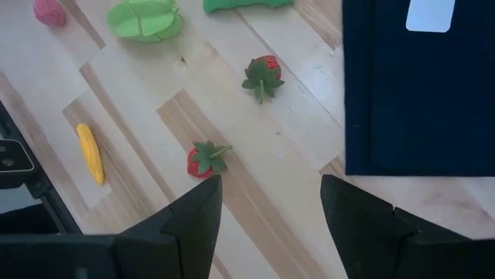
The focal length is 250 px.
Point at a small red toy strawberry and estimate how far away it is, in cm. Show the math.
Location: (264, 73)
Opposite edges: (249, 63), (275, 87)
Size in pixels = √((275 − 249)² + (87 − 63)²) = 35 px
True size ≈ 3.2 cm
Depth = focal length × true size ÷ size in pixels = 250 × 3.2 ÷ 35 = 22.9 cm
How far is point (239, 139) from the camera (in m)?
0.252
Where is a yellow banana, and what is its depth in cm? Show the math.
Location: (88, 143)
Opposite edges: (82, 124), (101, 184)
Size in pixels = √((101 − 82)² + (184 − 124)²) = 63 px
True size ≈ 6.8 cm
Depth = focal length × true size ÷ size in pixels = 250 × 6.8 ÷ 63 = 27.0 cm
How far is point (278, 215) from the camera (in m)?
0.240
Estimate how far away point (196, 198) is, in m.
0.080
